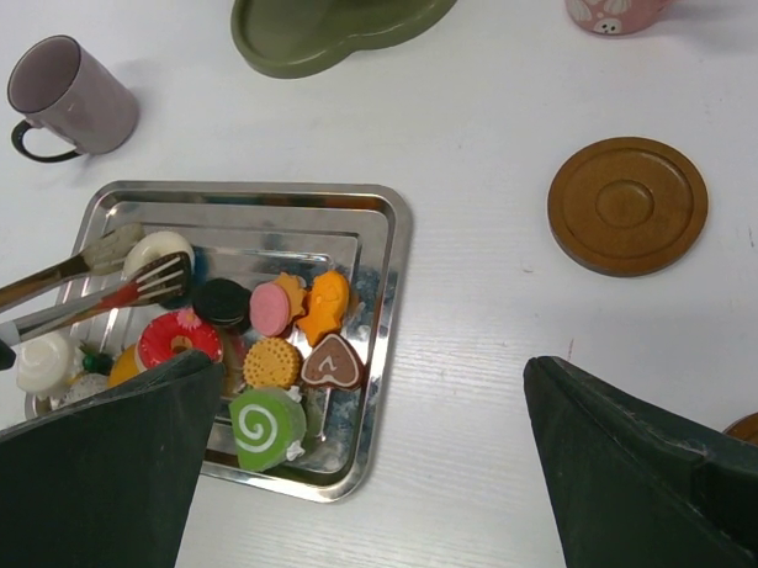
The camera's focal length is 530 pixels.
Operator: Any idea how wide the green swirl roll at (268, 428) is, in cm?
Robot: Something like 5.3cm.
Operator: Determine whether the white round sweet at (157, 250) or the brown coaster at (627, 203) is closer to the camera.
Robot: The brown coaster is nearer the lens.
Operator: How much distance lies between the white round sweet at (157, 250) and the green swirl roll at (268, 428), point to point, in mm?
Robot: I'd say 199mm.
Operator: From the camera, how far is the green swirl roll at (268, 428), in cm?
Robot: The depth is 39.1cm.
